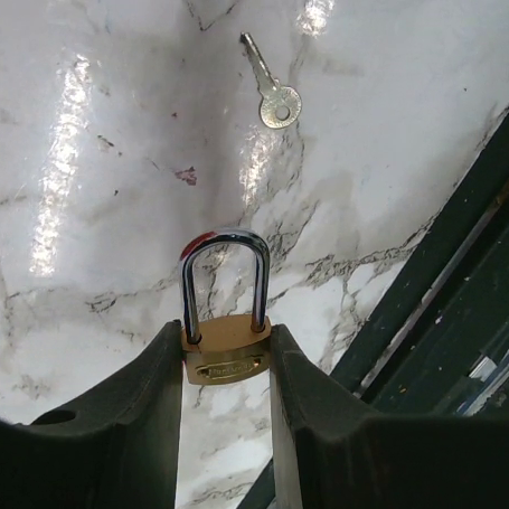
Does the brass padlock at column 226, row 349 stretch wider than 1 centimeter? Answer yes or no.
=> yes
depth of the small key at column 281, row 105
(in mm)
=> 158 millimeters
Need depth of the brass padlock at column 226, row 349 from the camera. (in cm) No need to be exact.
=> 14 centimeters
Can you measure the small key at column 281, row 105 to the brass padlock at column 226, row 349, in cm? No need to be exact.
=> 9 centimeters
